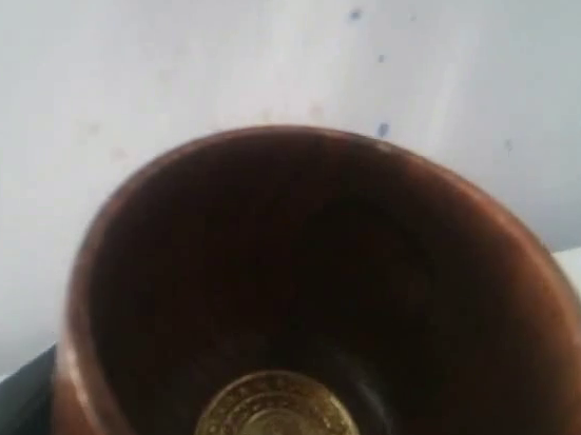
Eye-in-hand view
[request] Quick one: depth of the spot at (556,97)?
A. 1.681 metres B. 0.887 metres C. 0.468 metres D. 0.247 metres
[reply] C.
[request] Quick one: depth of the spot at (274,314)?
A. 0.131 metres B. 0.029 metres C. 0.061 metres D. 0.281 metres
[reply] A.
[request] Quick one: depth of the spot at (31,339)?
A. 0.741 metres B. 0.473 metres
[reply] B.
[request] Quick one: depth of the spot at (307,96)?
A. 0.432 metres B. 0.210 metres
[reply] A.
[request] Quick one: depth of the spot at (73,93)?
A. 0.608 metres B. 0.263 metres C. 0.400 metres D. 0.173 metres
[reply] C.
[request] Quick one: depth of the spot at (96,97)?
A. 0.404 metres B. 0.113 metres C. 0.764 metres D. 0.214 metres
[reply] A.
